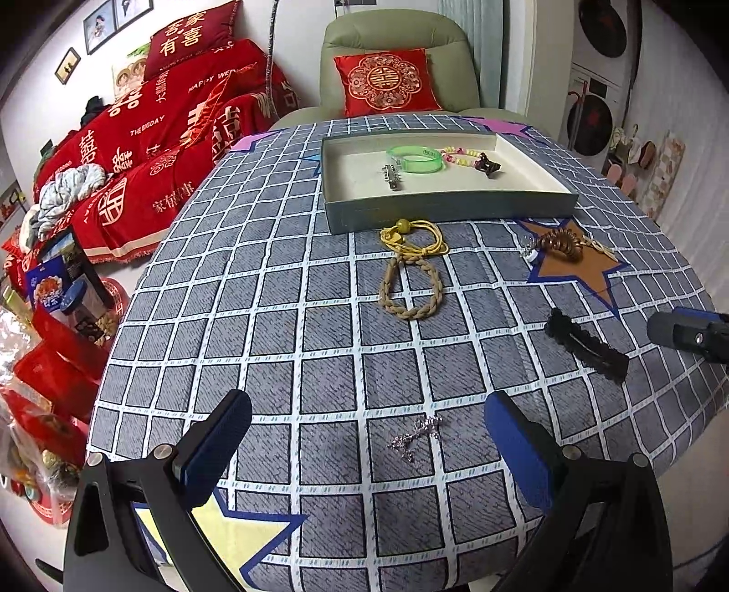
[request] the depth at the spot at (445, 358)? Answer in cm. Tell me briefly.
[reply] 17.3 cm, roughly.
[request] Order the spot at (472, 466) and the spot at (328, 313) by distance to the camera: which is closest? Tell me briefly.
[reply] The spot at (472, 466) is nearer.
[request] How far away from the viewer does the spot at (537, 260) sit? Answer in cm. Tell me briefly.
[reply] Looks like 22.3 cm.
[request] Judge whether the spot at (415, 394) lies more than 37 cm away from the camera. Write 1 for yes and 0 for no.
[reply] 0
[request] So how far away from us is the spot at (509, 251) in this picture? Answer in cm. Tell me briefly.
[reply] Close to 23.2 cm.
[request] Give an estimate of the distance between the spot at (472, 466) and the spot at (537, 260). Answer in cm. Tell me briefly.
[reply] Looks like 18.9 cm.
